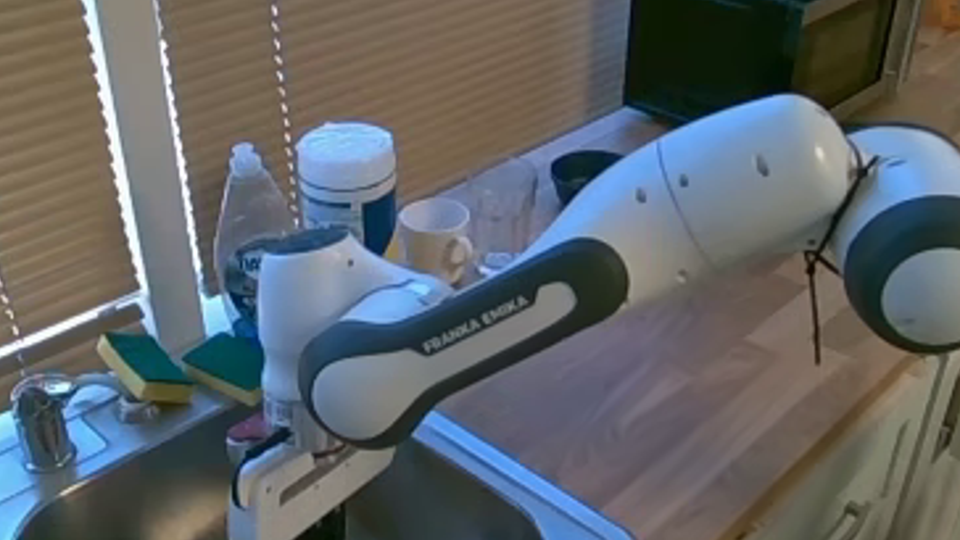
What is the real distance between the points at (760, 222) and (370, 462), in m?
0.44
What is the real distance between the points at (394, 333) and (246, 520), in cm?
23.0
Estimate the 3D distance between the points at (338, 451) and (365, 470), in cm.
7.3
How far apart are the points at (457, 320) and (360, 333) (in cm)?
7.5
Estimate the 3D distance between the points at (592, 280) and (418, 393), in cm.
14.9
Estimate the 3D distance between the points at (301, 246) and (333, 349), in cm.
12.2
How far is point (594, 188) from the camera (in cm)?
76.6
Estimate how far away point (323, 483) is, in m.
0.93
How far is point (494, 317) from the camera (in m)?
0.74
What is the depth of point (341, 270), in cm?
85.7
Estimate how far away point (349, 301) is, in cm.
86.6
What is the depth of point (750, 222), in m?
0.73
